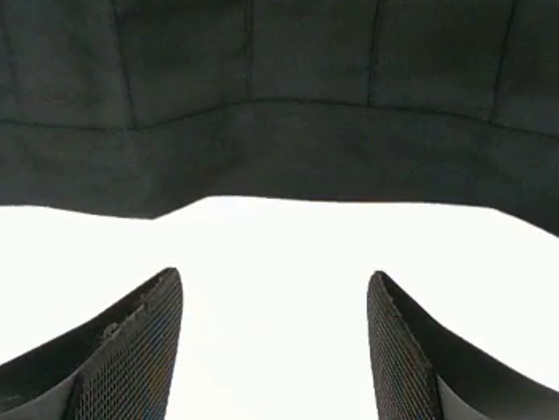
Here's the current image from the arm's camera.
Depth-wise, along the approach, the clothing @ (128, 20) lies in front of the fingers by 86 millimetres.
For alignment with the clothing @ (128, 20), the direction of travel is left.
